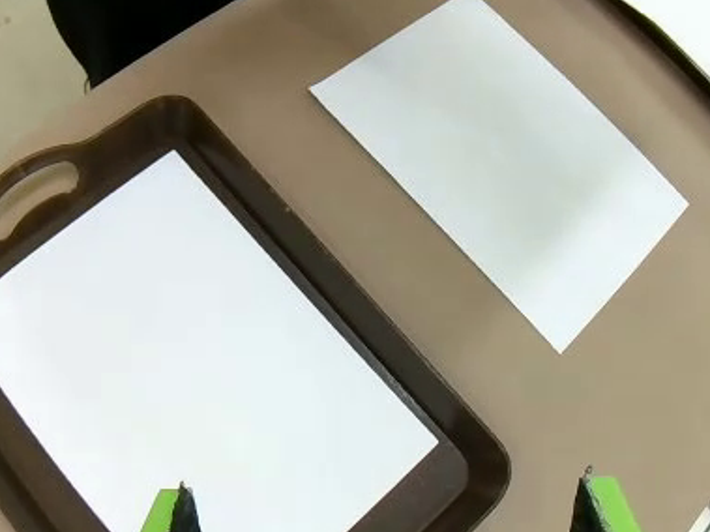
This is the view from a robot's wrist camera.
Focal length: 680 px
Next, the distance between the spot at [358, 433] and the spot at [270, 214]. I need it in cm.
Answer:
Roughly 17.0 cm
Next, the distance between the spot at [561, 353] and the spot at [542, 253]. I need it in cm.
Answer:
Roughly 8.3 cm
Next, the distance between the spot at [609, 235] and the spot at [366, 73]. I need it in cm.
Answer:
Roughly 25.1 cm
